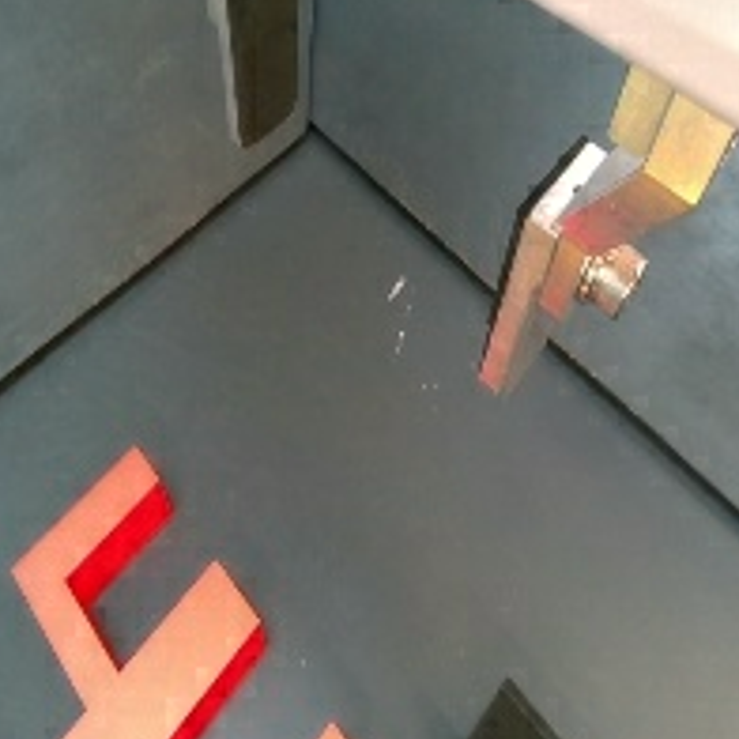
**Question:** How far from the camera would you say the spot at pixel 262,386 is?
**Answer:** It's about 340 millimeters away.

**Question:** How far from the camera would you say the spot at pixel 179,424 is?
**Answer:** It's about 326 millimeters away.

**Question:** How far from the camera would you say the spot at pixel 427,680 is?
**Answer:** It's about 277 millimeters away.

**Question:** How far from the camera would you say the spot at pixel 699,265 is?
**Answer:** It's about 321 millimeters away.

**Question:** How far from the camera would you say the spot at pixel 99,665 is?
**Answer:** It's about 242 millimeters away.

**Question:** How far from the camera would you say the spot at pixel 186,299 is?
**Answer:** It's about 364 millimeters away.

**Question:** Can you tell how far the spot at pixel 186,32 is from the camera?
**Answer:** The depth is 366 millimeters.

